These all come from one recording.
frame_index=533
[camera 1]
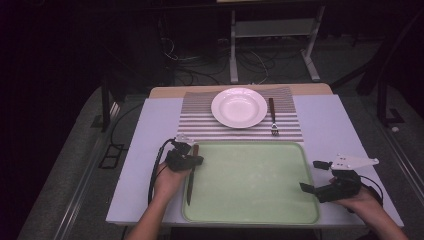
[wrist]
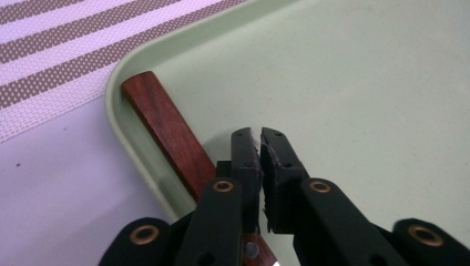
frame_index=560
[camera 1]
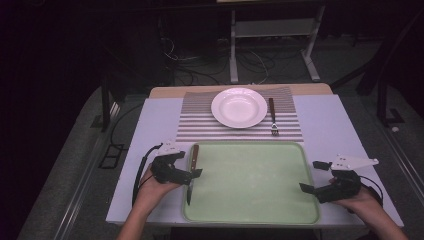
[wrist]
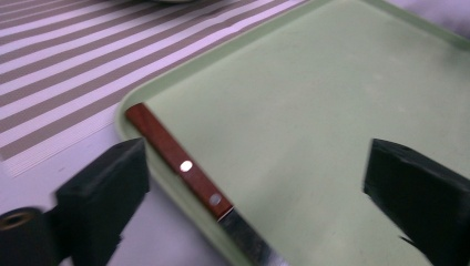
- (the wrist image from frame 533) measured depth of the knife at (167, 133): 10.7cm
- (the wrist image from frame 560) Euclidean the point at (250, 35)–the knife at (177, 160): 15.4cm
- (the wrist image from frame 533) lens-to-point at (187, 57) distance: 13.1cm
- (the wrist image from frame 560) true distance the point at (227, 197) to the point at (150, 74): 12.7cm
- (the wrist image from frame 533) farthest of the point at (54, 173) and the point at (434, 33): the point at (434, 33)
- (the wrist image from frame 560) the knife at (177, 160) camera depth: 15.9cm
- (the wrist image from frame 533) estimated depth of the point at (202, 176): 9.5cm
